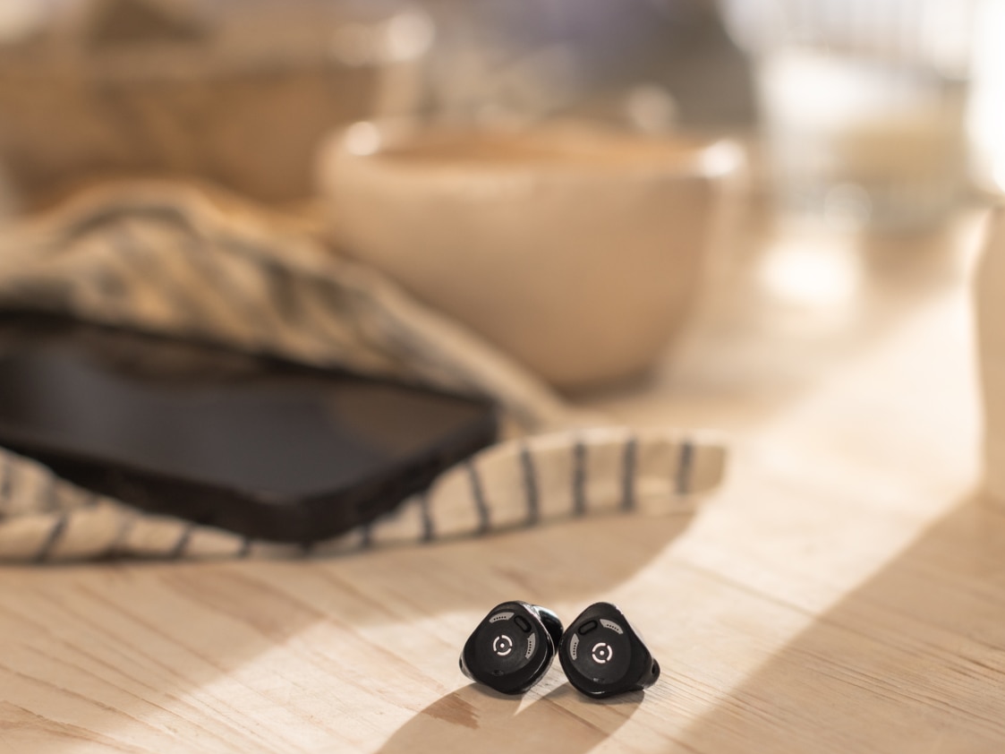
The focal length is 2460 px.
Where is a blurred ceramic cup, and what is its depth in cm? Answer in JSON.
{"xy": [536, 233], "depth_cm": 65.9}
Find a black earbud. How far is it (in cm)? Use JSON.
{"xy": [512, 647], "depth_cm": 50.9}
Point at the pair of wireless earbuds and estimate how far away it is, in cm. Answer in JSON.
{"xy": [574, 647], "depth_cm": 51.2}
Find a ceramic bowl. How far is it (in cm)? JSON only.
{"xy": [192, 99], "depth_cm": 78.2}
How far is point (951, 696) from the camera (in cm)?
50.6
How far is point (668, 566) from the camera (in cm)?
57.4
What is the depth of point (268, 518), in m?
0.572
